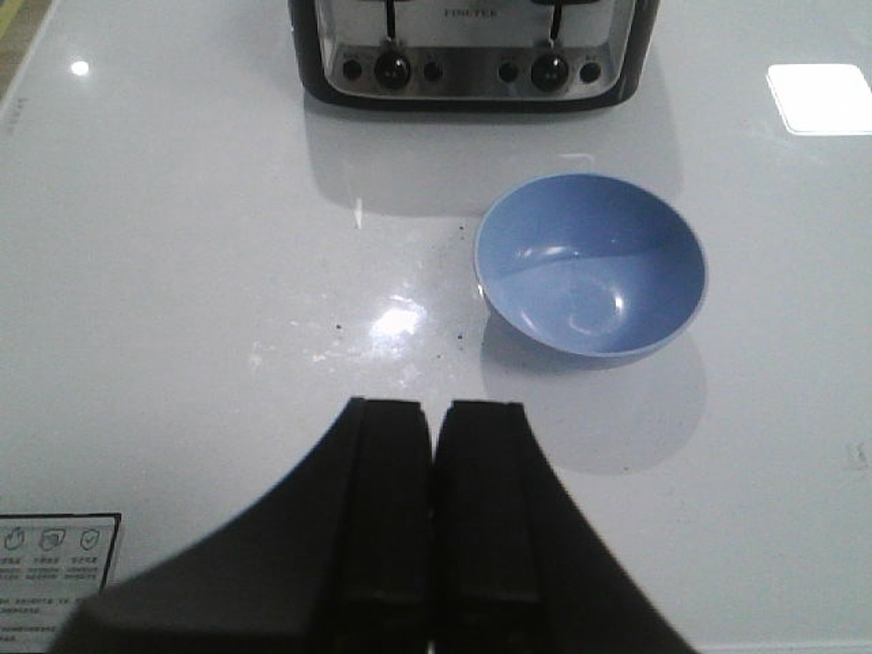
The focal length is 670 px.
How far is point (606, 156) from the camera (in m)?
0.511
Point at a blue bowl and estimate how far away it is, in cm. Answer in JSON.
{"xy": [589, 265], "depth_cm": 44.9}
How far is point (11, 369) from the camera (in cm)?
41.5
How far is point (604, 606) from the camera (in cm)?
7.0
